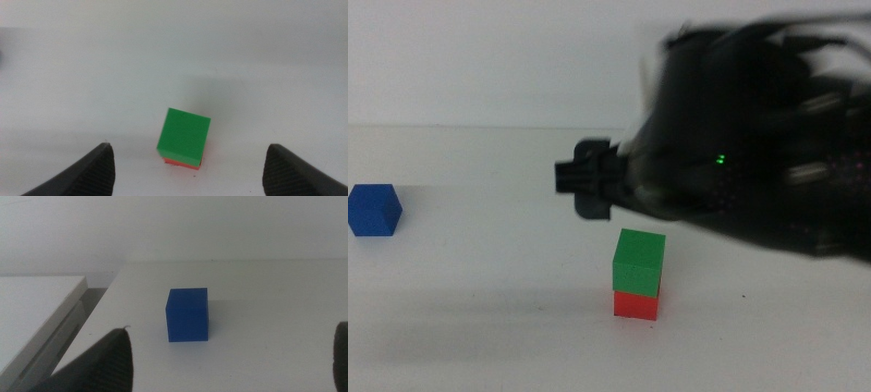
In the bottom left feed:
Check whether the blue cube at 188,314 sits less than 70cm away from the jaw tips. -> Yes
